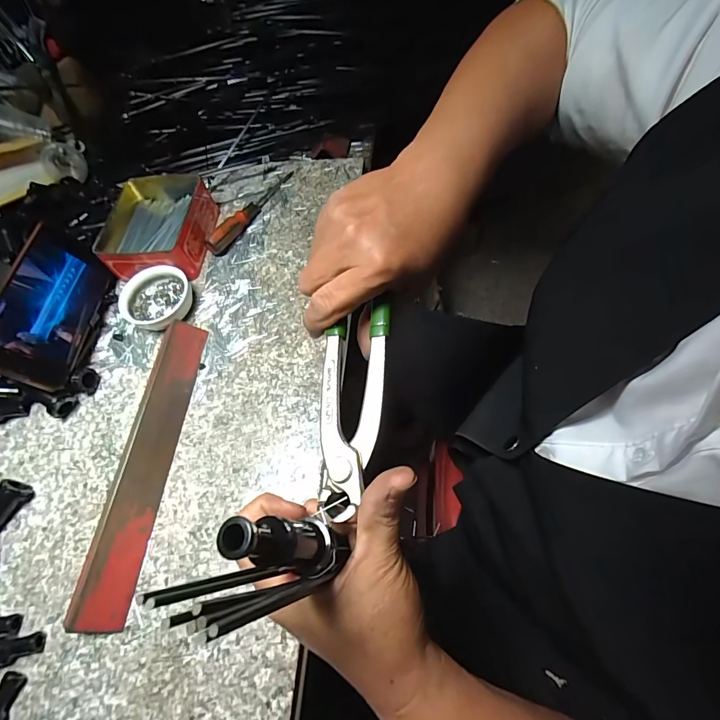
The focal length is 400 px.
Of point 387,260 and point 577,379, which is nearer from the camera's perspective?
point 387,260

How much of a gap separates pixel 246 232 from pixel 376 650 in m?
0.438

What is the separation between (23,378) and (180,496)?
0.180 m

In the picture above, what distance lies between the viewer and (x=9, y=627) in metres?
0.305

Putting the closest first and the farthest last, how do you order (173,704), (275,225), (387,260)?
(387,260)
(173,704)
(275,225)

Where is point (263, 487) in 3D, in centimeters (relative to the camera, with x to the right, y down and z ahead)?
(-8.1, 10.7, 33.5)

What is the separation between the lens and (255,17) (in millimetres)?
521

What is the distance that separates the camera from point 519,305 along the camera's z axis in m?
1.322

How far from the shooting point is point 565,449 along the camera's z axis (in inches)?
9.74

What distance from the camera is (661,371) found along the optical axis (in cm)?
19.7

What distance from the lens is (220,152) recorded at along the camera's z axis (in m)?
0.533

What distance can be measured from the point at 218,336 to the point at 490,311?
109.0 centimetres

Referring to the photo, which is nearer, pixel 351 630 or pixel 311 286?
pixel 351 630

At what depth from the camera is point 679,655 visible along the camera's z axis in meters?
0.171

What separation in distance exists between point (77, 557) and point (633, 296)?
454mm

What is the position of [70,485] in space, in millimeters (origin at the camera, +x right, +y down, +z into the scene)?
(-261, 113, 360)

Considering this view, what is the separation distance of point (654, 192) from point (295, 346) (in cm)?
29.8

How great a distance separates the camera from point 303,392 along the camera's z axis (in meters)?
0.370

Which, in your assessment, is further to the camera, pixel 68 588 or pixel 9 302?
pixel 9 302

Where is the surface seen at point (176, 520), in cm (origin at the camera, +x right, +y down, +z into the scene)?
(-15.2, 13.4, 33.2)

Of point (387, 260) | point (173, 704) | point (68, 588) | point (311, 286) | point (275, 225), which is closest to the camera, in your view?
point (387, 260)

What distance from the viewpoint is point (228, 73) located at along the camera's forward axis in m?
0.521

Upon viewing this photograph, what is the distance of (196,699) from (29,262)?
40.3cm
